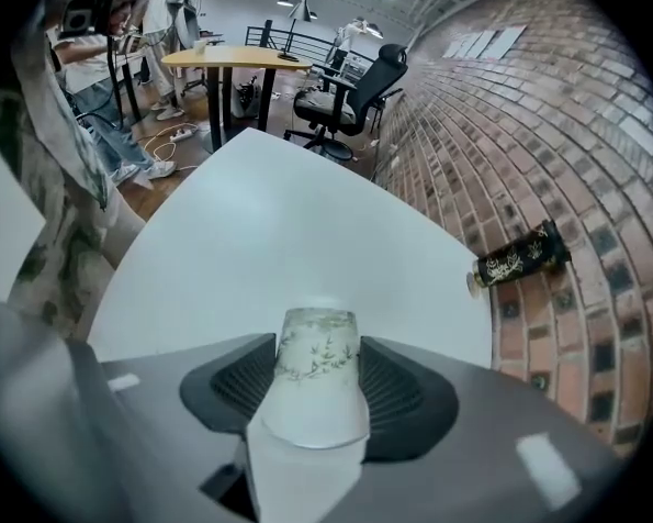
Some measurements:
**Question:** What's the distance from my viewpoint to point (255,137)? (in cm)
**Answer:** 21.1 centimeters

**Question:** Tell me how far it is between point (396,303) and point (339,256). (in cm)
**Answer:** 9.5 centimeters

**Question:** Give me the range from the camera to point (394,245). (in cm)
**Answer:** 23.0 centimeters

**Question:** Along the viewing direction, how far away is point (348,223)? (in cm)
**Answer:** 21.3 centimeters

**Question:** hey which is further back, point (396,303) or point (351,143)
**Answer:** point (351,143)

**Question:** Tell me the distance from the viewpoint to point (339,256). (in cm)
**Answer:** 19.1 centimeters

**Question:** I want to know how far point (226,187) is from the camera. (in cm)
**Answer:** 16.8 centimeters

